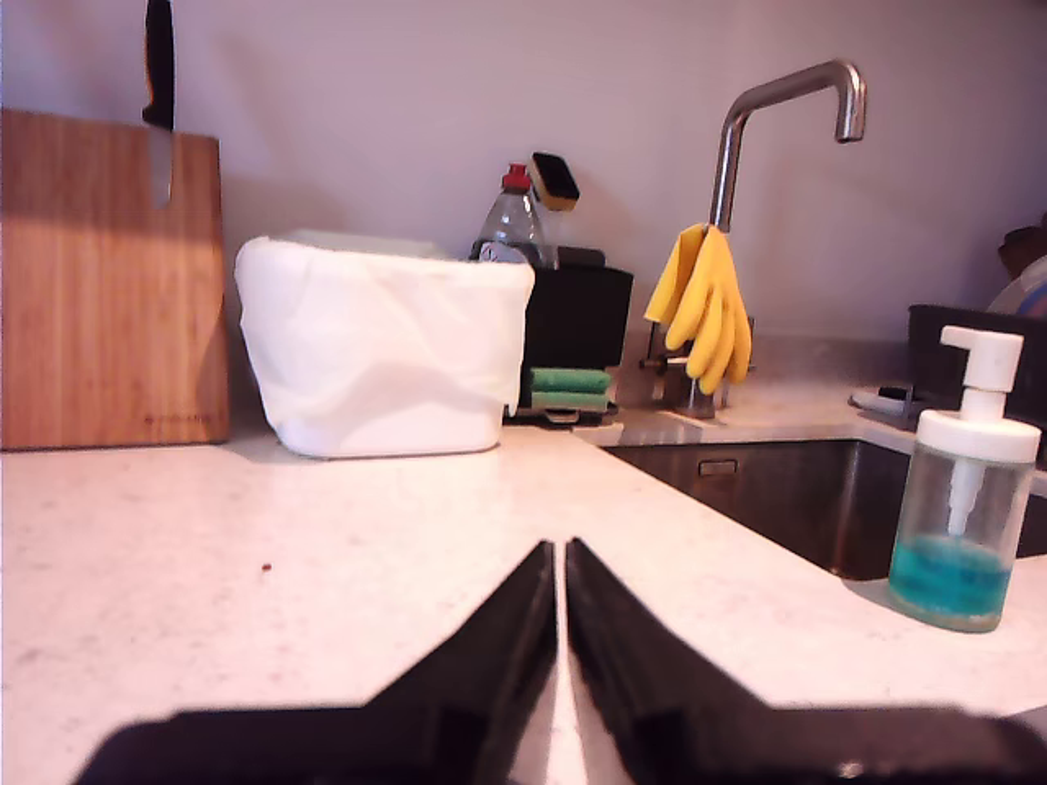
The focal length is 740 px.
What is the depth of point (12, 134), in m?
0.560
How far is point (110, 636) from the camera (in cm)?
33.5
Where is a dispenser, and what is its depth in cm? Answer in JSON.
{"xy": [966, 481], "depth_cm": 40.3}
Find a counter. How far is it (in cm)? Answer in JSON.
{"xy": [247, 558], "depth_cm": 42.9}
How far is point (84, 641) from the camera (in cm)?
32.8
